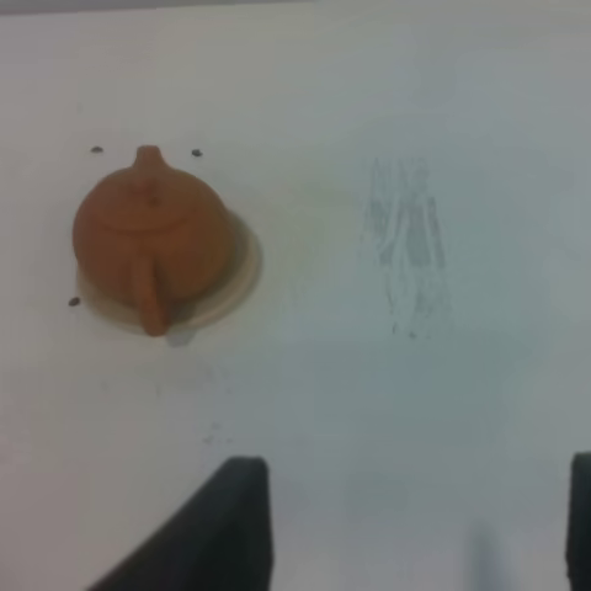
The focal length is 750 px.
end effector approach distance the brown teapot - 0.297 metres
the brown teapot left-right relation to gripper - left
